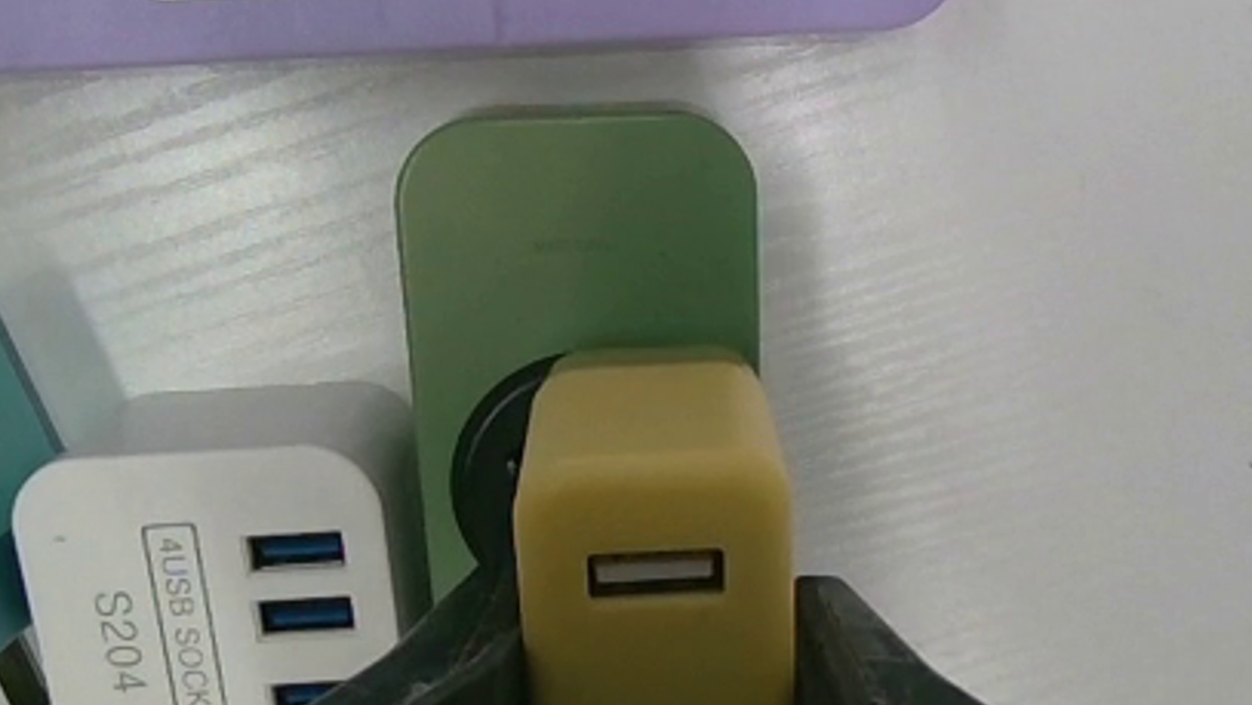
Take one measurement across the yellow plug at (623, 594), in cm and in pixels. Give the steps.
True size ≈ 2.6 cm
Edges: (521, 594), (792, 594)
Size in the image = 792 − 521 = 271 px
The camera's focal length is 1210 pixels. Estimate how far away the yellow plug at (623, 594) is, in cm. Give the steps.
Distance = focal length × true size ÷ size in the image = 1210 × 2.6 ÷ 271 = 11.6 cm
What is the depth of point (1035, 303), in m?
0.18
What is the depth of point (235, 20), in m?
0.14
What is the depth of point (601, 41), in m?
0.14
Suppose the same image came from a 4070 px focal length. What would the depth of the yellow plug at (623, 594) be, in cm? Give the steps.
Distance = focal length × true size ÷ size in the image = 4070 × 2.6 ÷ 271 = 39.0 cm
